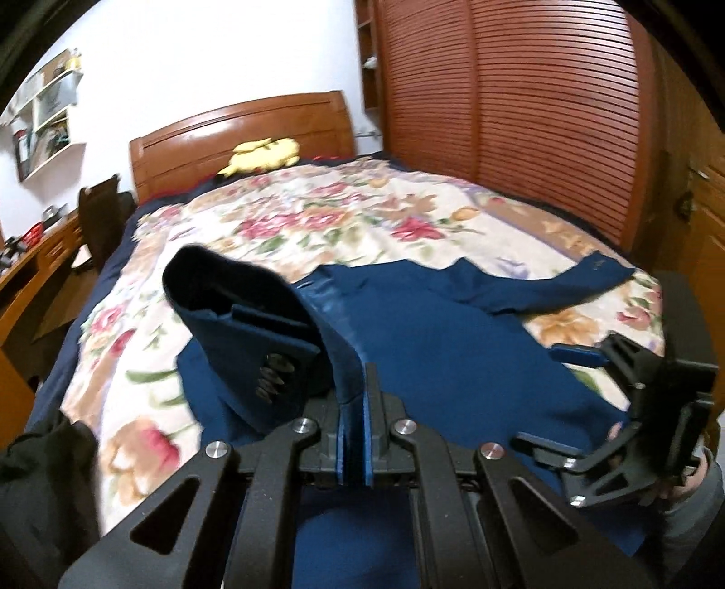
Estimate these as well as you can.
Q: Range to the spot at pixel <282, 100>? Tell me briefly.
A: Estimated at 53.7 inches.
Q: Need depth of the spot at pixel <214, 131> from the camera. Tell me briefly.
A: The spot at pixel <214, 131> sits about 50.2 inches away.
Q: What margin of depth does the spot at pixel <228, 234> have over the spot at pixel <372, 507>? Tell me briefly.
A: Around 23.6 inches, I think.
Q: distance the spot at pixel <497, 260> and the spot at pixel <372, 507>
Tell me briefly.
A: Best guess: 20.3 inches.
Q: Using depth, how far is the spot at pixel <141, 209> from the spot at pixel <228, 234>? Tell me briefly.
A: Estimated: 35.4 inches.
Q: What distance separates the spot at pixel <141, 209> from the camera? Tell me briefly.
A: That's 44.6 inches.
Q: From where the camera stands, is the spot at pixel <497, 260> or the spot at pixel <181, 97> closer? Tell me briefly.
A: That's the spot at pixel <497, 260>.
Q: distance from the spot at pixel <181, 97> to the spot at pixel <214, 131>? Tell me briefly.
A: It's about 14.3 inches.
